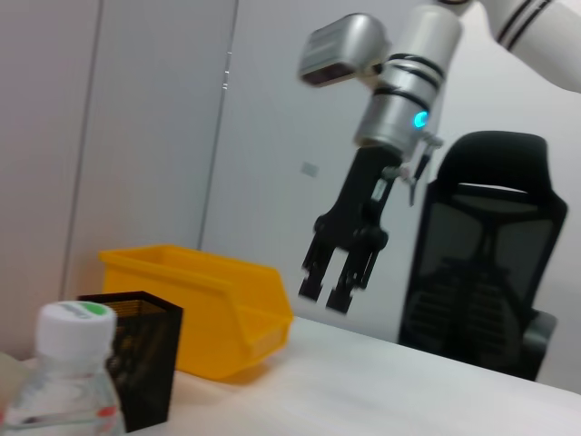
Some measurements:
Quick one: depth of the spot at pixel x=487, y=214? 1914 millimeters
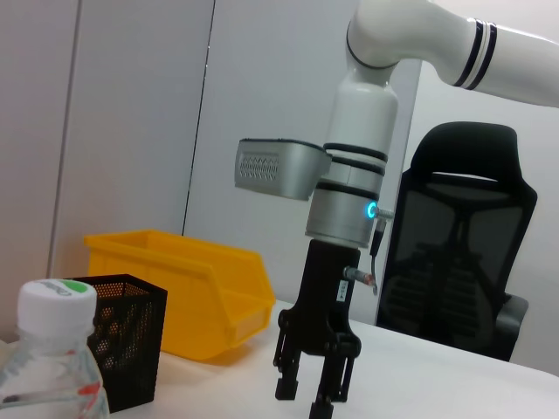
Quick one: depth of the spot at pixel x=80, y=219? 717 millimeters
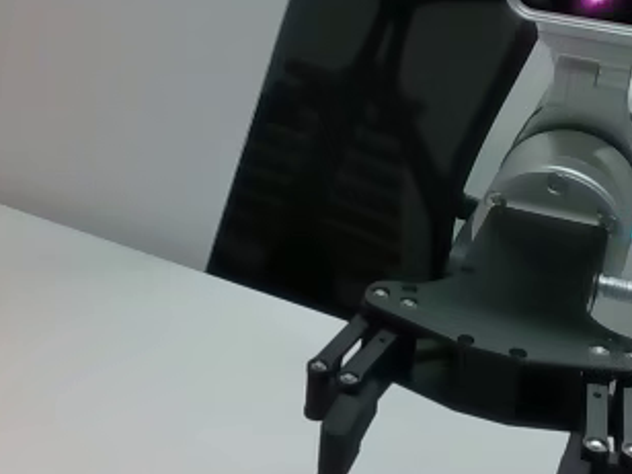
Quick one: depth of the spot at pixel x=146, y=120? 846 millimeters
